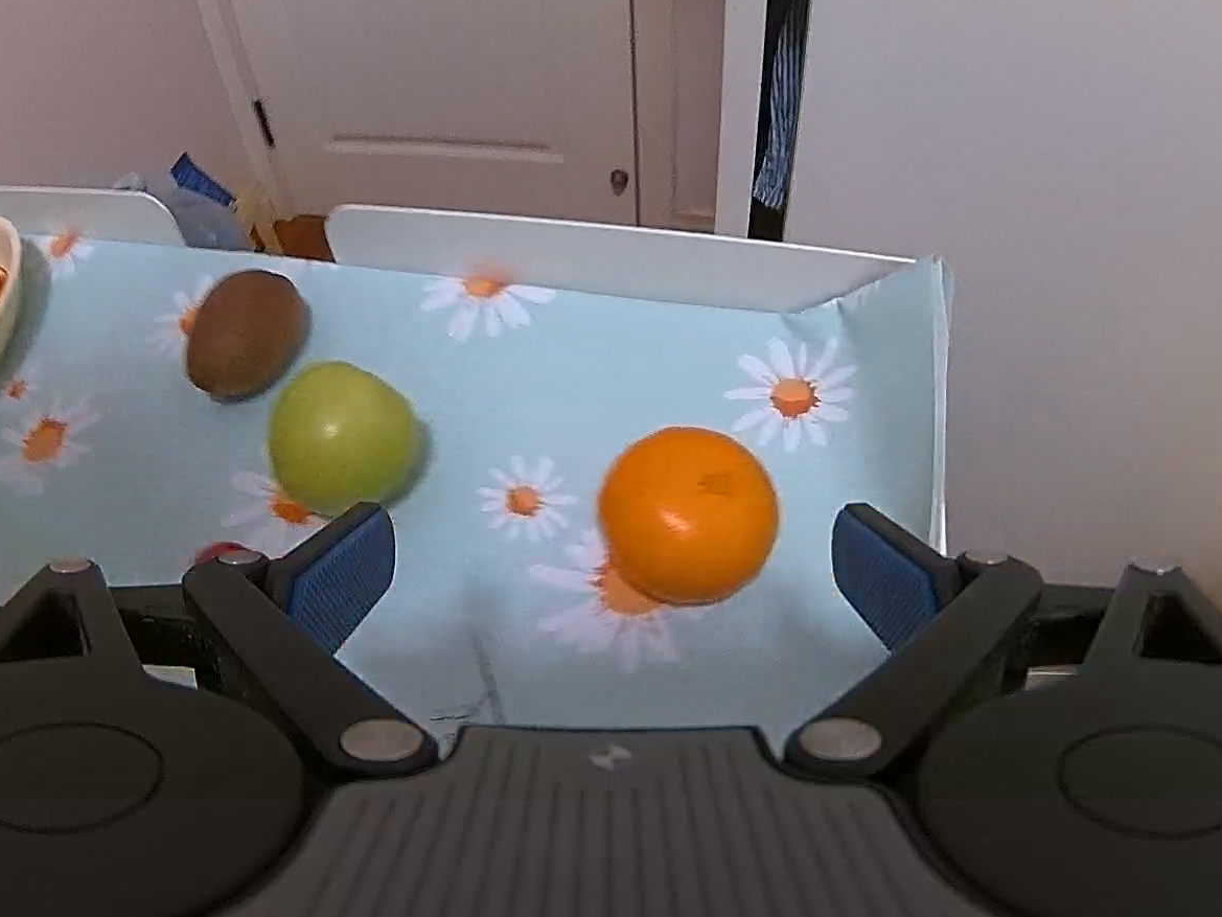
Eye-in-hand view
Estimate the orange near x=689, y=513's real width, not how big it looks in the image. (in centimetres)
6.0 cm
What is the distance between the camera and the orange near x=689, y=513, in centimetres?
23.8 cm
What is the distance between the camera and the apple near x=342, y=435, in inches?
10.1 in
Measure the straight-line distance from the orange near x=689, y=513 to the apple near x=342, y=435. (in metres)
0.120 m
